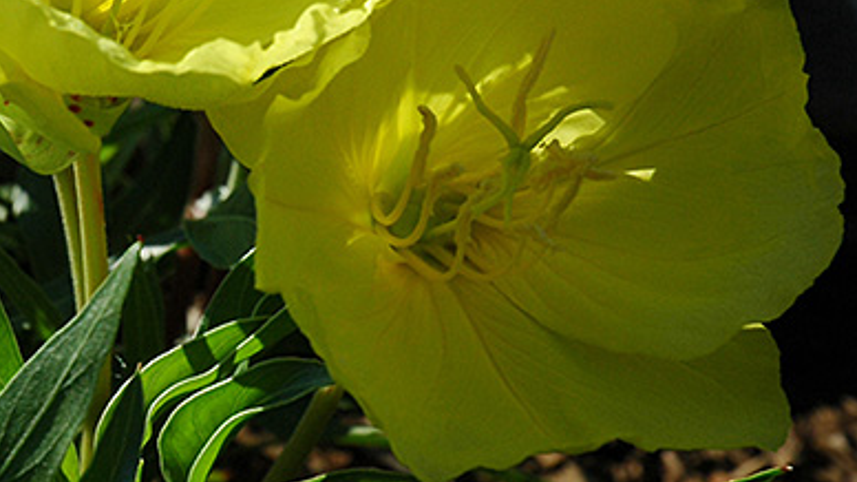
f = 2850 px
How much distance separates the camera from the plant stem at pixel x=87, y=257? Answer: About 38.0 centimeters.
